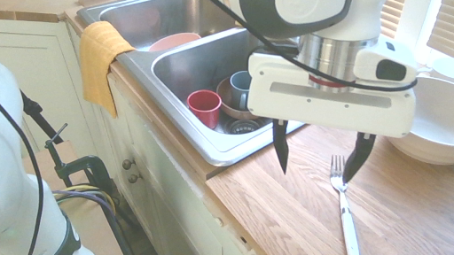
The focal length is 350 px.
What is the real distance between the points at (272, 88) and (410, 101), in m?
0.156
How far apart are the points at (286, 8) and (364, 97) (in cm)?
17.4
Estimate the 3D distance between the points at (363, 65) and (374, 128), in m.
0.096
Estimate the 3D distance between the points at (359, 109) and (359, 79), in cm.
4.1
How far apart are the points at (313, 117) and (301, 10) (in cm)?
17.4
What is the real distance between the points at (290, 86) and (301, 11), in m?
0.141
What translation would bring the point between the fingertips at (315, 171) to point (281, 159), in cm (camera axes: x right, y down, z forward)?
-4.9, -1.8, -0.7
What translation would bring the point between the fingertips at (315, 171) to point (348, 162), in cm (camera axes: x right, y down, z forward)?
3.7, -2.0, -3.6
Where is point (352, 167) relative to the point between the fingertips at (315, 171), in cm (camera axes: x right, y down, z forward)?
4.2, -1.3, -3.3
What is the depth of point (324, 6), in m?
0.310
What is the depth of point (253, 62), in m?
0.444
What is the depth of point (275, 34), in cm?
32.3
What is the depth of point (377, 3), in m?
0.351
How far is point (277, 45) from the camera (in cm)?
42.6
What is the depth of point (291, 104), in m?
0.440
